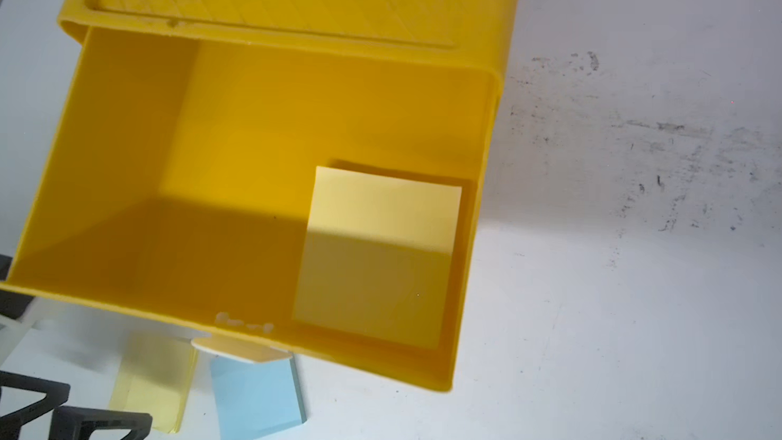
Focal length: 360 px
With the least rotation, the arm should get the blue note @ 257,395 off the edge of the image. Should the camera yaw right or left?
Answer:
Right
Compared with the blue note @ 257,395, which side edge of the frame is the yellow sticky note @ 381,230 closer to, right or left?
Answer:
Right
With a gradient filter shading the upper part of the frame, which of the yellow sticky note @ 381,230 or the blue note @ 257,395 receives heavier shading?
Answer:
The yellow sticky note
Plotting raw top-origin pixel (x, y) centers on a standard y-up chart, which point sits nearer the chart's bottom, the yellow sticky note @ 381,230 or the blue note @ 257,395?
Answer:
The yellow sticky note
